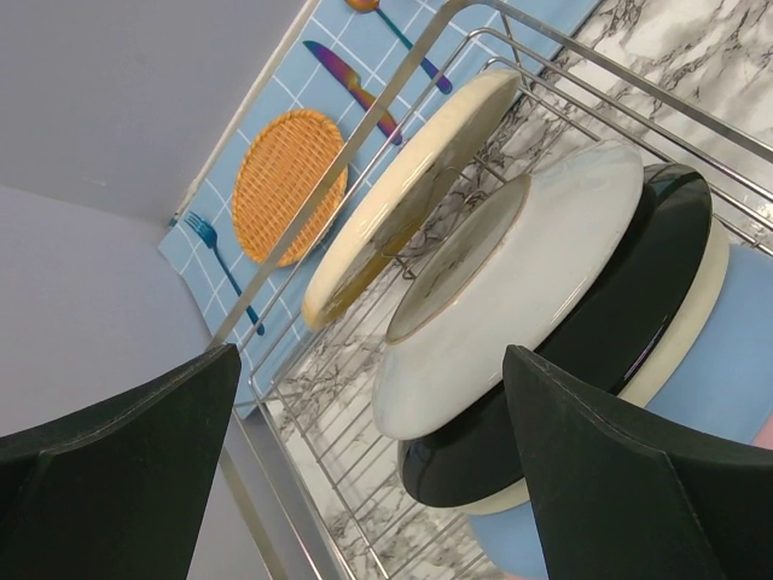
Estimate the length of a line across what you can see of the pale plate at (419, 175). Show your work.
Actual size: about 17.3 cm
Opposite edges: (306, 322), (503, 69)
Size in pixels = sqrt((503 - 306)^2 + (322 - 69)^2) = 321 px
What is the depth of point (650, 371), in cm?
16.2
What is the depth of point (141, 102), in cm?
57.6
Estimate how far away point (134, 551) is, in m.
0.09
